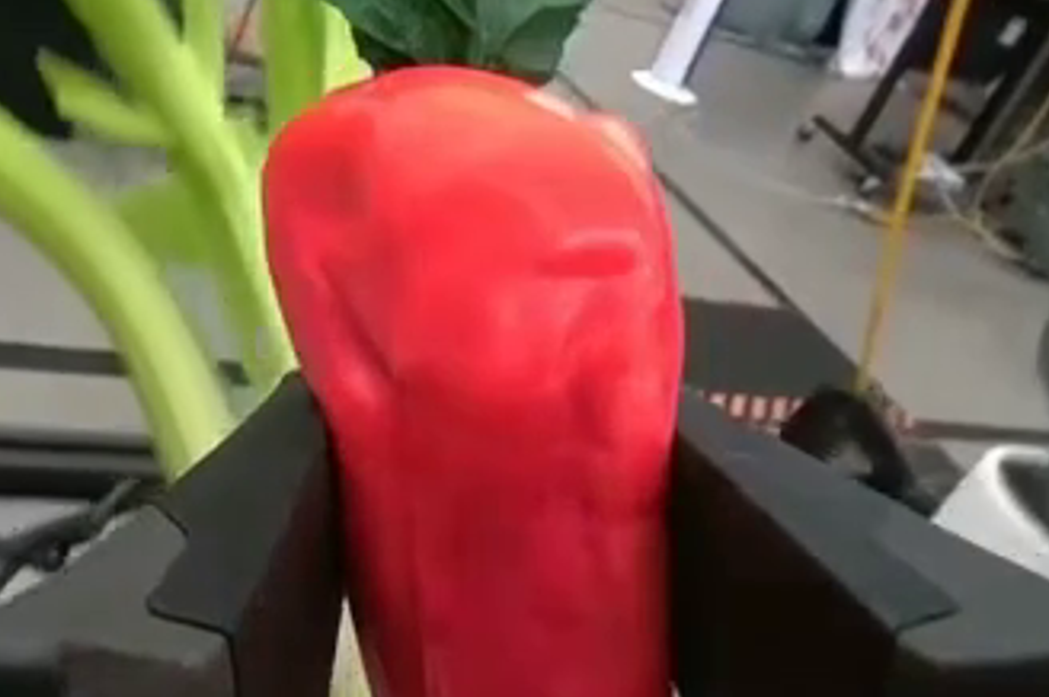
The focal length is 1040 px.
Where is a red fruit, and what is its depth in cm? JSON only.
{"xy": [468, 225], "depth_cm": 8.6}
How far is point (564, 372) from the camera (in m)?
0.08
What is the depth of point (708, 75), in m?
5.17
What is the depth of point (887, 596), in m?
0.06
